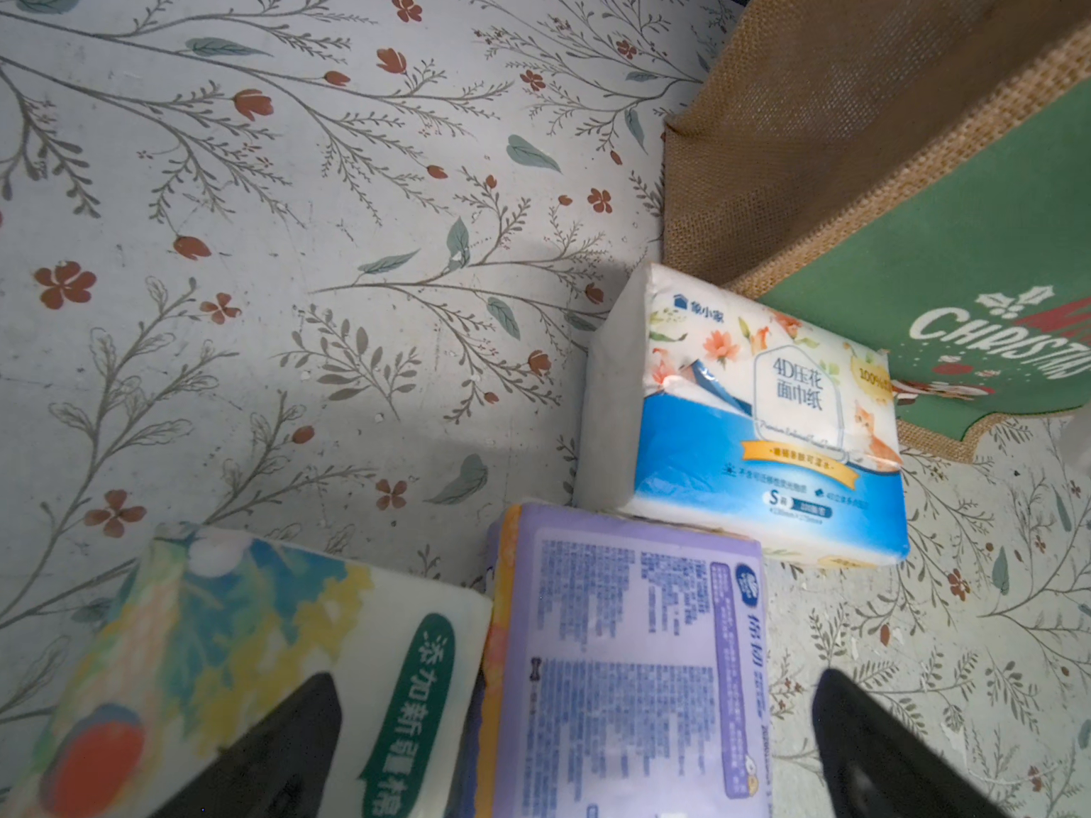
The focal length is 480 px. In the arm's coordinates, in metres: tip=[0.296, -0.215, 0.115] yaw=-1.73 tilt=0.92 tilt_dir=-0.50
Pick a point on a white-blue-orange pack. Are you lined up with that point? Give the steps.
White-blue-orange pack: pixel (763, 428)
Where the gripper would land if lowered straight down: (511, 675)
Gap right in the picture ≈ 0.090 m
Gap up in the picture ≈ 0.076 m
Picture right, in the arm's axes = (cos(yaw), sin(yaw)) = (cos(-1.73), sin(-1.73)) = (-0.159, -0.987)
Picture up, in the arm's axes = (-sin(yaw), cos(yaw)) = (0.987, -0.159)
Move = gap right × picture right + gap up × picture up = 0.090 × (-0.159, -0.987) + 0.076 × (0.987, -0.159) = (0.061, -0.101) m
Target = tip + move = (0.296, -0.215) + (0.061, -0.101) = (0.357, -0.316) m
Length of the move = √(0.061² + (-0.101)²) = 0.118 m
Lined up (within 0.02 m)? 0.118 ≥ 0.02, so no
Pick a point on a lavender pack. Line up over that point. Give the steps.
Lavender pack: pixel (630, 665)
Where the gripper would land if lowered straight down: (511, 675)
Gap right in the picture ≈ 0.036 m
Gap up in the picture ≈ 0.002 m
Picture right, in the arm's axes = (cos(yaw), sin(yaw)) = (cos(-1.73), sin(-1.73)) = (-0.159, -0.987)
Picture up, in the arm's axes = (-sin(yaw), cos(yaw)) = (0.987, -0.159)
Move = gap right × picture right + gap up × picture up = 0.036 × (-0.159, -0.987) + 0.002 × (0.987, -0.159) = (-0.004, -0.036) m
Target = tip + move = (0.296, -0.215) + (-0.004, -0.036) = (0.292, -0.251) m
Length of the move = √((-0.004)² + (-0.036)²) = 0.036 m
Lined up to begin with (within 0.02 m)? 0.036 ≥ 0.02, so no
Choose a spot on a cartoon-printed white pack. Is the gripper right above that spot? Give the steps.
Cartoon-printed white pack: pixel (226, 665)
Where the gripper would land if lowered straight down: (511, 675)
Gap right in the picture ≈ -0.068 m
Gap up in the picture ≈ 0.005 m
Picture right, in the arm's axes = (cos(yaw), sin(yaw)) = (cos(-1.73), sin(-1.73)) = (-0.159, -0.987)
Picture up, in the arm's axes = (-sin(yaw), cos(yaw)) = (0.987, -0.159)
Move = gap right × picture right + gap up × picture up = -0.068 × (-0.159, -0.987) + 0.005 × (0.987, -0.159) = (0.016, 0.066) m
Target = tip + move = (0.296, -0.215) + (0.016, 0.066) = (0.312, -0.149) m
Length of the move = √(0.016² + 0.066²) = 0.068 m
Lined up (within 0.02 m)? 0.068 ≥ 0.02, so no
